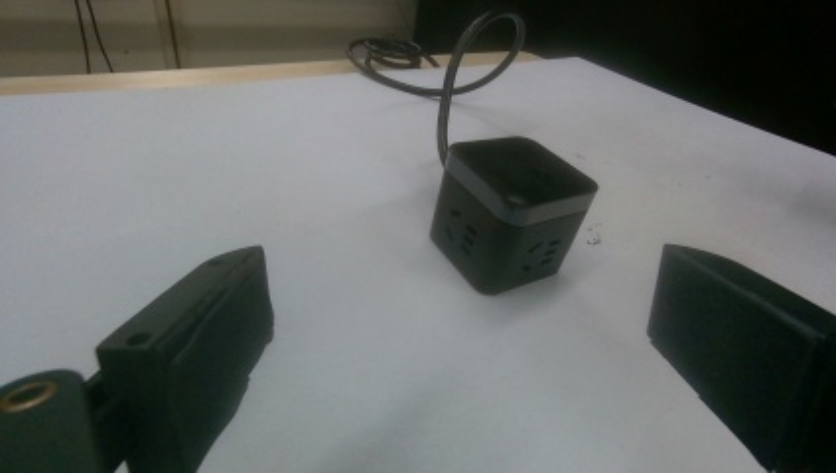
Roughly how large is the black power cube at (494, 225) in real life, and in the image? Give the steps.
True size ≈ 8.1 cm
Endpoints: (467, 281), (535, 145)
Apparent size = √((535 − 467)² + (281 − 145)²) = 152 px
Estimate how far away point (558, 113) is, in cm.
45.4
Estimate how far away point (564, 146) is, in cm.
38.9
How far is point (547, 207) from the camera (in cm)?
19.3
